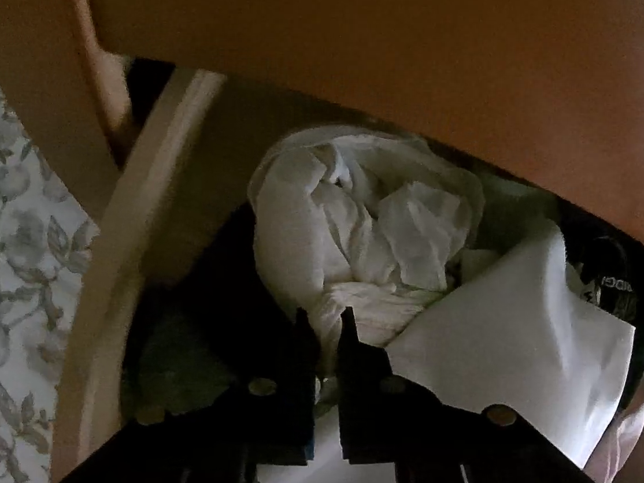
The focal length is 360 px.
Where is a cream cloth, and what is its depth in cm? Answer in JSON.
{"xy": [367, 234], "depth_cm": 14.7}
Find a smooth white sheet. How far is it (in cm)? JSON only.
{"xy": [494, 350], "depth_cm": 13.0}
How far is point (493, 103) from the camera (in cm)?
7.3
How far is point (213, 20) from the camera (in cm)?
6.5
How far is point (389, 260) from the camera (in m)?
0.146
